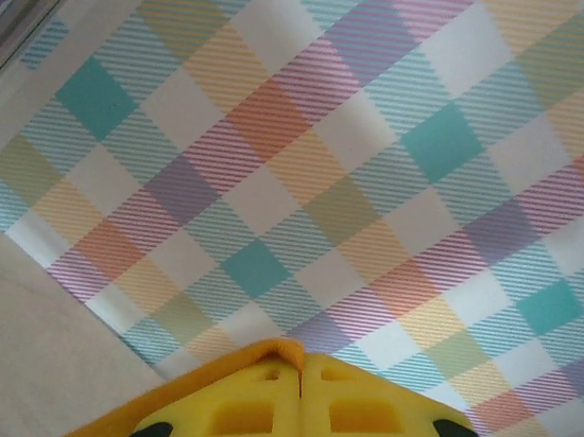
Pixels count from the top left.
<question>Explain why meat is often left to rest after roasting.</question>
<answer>Resting lets the juices settle back through the meat, so less runs out when it is cut.</answer>
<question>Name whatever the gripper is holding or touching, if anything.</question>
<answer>Nothing clearly visible</answer>
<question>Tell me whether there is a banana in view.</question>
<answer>No, there is no banana in view.</answer>
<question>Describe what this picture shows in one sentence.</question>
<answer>A yellow gripper is at the bottom of the view, in front of a glossy sheet with a pastel plaid pattern lying on a pale surface.</answer>
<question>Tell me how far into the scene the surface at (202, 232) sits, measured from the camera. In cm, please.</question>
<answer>approx. 67.1 cm</answer>
